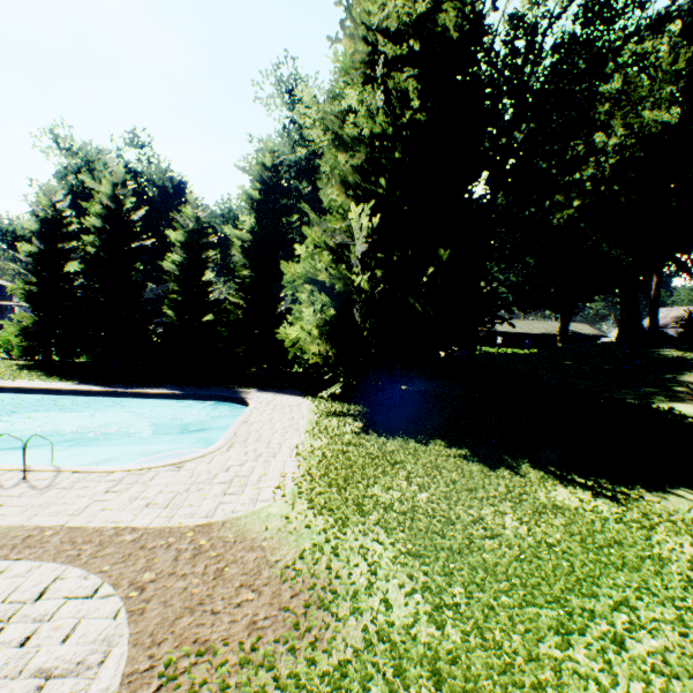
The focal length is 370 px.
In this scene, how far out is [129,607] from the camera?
196 inches

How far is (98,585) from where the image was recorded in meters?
5.34

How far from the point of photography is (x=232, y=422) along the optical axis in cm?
1892

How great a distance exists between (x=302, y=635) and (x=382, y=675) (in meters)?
1.06

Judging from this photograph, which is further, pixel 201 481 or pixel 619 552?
pixel 201 481

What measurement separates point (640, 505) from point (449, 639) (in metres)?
7.08

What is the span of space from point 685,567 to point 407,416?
34.3 ft

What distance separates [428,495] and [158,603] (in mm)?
5694

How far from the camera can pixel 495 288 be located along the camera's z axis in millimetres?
15870

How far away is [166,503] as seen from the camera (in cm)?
775

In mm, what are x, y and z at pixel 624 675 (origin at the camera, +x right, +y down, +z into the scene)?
(3230, 3820, 4307)

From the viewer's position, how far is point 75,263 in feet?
90.3

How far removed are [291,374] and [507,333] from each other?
45.7 m

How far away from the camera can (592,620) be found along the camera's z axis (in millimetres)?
5121

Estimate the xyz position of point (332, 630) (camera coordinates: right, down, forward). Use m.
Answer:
(-0.18, 3.61, 4.74)

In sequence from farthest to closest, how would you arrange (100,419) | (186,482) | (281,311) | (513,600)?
(281,311) > (100,419) > (186,482) > (513,600)

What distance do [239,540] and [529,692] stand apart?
4.68m

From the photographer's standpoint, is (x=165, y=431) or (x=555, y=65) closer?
(x=555, y=65)

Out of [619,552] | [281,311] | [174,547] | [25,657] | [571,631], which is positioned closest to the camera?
[25,657]

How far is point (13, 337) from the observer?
2825cm

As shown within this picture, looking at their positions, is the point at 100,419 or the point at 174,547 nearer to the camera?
the point at 174,547

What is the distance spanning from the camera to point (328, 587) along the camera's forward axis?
553cm

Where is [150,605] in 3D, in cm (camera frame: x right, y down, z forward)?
(-263, 348, 502)
